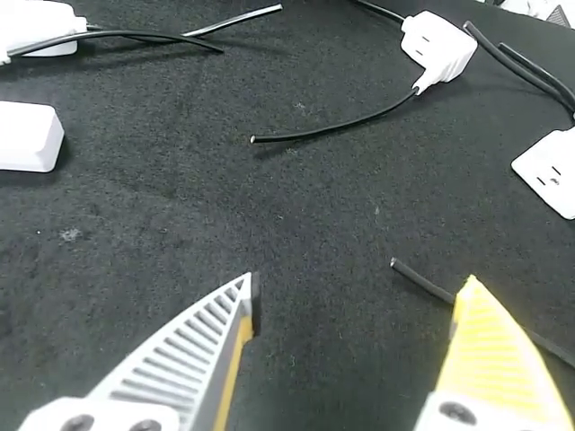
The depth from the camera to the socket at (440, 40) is 28.9cm.
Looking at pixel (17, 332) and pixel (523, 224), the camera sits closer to pixel (17, 332).
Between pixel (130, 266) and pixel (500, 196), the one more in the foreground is pixel (130, 266).
